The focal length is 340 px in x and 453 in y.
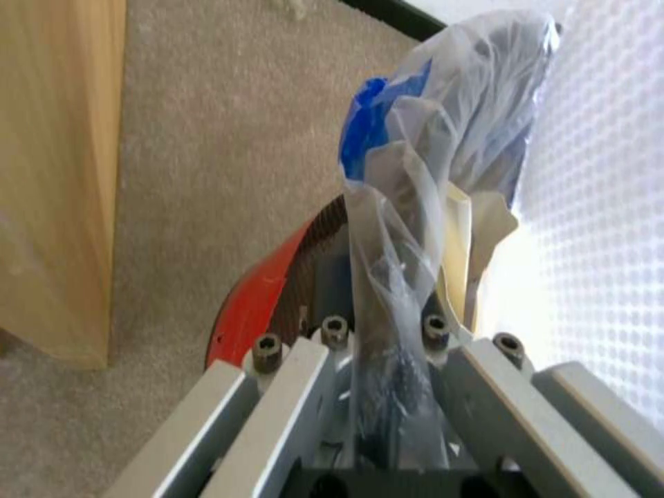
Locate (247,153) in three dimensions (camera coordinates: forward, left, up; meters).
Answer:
(0.478, 0.120, 0.101)

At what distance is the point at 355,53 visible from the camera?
0.64 metres

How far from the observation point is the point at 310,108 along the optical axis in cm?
55.6

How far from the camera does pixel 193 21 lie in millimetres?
481

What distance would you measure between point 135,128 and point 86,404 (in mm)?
246

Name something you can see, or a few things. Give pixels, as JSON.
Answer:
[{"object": "crinkled plastic bag", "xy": [414, 227]}]

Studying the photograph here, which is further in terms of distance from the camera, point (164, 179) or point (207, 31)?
point (207, 31)

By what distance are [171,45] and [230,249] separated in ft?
0.76

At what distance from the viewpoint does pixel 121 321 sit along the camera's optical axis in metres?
0.36

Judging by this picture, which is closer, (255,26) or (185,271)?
(185,271)

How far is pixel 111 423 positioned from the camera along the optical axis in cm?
33.4

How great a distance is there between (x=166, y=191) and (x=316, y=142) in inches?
9.29

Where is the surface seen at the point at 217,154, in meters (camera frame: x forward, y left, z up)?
(0.454, 0.154, 0.095)

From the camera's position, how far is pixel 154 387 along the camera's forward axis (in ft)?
1.18

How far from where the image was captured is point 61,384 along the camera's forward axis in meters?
0.32

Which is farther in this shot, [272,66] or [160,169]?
[272,66]

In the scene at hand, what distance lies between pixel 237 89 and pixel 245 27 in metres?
0.09

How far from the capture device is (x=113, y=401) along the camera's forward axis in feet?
1.11
